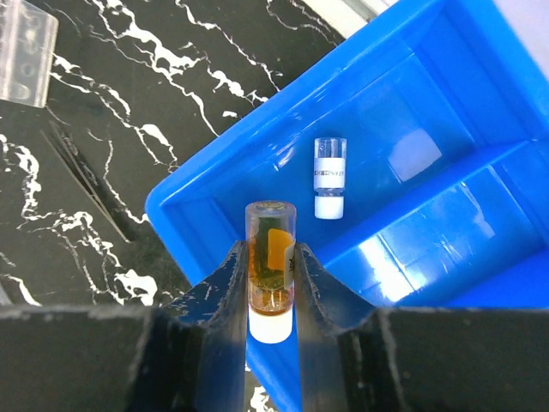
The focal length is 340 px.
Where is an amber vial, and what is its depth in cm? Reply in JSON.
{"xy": [269, 219], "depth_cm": 13.2}
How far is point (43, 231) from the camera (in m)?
0.299
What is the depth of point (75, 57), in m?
0.277
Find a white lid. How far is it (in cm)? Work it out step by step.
Position in the image: (328, 206)
Edge pixels: (315, 207), (343, 207)
Span in the image = 343 - 315 = 28 px
Real span: about 1.9 cm
Depth = focal length * real span / span in the image = 340 * 1.9 / 28 = 23.1 cm
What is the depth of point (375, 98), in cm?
23.5
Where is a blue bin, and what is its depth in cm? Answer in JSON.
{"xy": [435, 94], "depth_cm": 22.9}
